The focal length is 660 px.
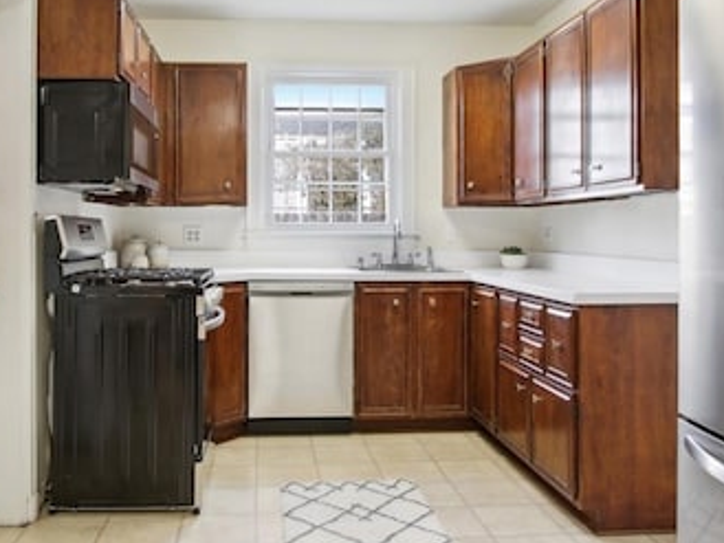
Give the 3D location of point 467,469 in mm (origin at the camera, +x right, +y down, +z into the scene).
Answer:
(514, 995, 3508)

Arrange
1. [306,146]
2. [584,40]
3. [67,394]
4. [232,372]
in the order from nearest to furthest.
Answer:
[67,394]
[584,40]
[232,372]
[306,146]

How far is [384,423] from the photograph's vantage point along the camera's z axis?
4.07 meters

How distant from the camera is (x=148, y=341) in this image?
2.72 m

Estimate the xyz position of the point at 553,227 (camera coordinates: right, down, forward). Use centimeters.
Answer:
(124, -30, 451)

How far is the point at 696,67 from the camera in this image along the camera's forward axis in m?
1.71

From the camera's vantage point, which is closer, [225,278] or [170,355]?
[170,355]

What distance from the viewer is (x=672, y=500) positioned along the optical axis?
9.40ft

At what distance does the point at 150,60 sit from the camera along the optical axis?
3558 millimetres

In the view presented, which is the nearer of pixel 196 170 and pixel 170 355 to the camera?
pixel 170 355

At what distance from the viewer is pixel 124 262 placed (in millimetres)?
4012

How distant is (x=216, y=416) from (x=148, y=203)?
138 centimetres

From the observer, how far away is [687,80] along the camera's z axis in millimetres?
1757

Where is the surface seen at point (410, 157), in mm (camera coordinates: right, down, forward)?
(322, -814, 4667)

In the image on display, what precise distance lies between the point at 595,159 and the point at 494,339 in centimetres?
112

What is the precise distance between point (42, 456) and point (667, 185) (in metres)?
2.88

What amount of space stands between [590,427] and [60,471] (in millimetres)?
2184

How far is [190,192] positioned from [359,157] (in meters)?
1.25

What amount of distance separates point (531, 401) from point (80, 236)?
224cm

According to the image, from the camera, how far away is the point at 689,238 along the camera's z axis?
69.8 inches

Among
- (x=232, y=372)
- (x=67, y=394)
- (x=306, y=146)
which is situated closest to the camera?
(x=67, y=394)

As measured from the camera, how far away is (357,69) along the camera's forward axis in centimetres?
457

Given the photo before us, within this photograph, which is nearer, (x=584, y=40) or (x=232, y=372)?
(x=584, y=40)
